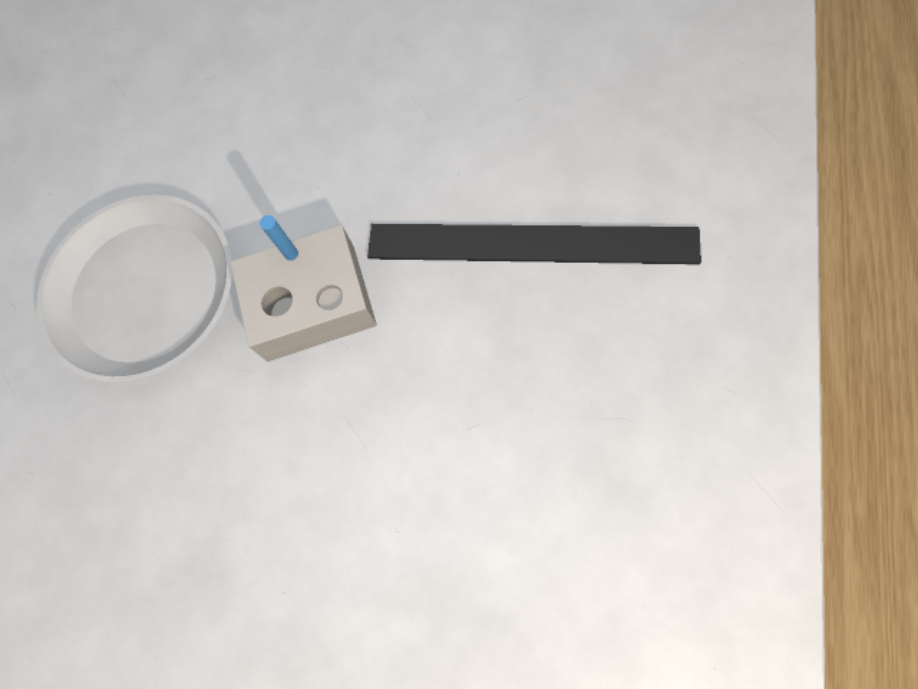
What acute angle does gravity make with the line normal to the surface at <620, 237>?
about 0 deg
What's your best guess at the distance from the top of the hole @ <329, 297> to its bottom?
about 0.7 centimeters
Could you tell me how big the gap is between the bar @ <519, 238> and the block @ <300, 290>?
about 0.9 centimeters
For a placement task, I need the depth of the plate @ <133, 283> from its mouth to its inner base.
about 1.5 centimeters
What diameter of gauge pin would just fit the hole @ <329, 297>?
about 2.2 centimeters
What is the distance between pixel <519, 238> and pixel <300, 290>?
about 19.1 centimeters
